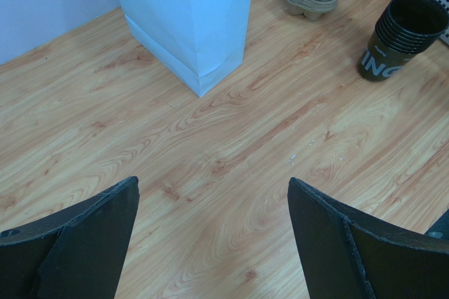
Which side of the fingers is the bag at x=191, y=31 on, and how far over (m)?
Left by 0.033m.
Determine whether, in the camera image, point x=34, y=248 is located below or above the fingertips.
Below.
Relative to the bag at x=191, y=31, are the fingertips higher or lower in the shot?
Lower.
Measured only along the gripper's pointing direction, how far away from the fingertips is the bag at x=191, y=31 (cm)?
27.3cm.
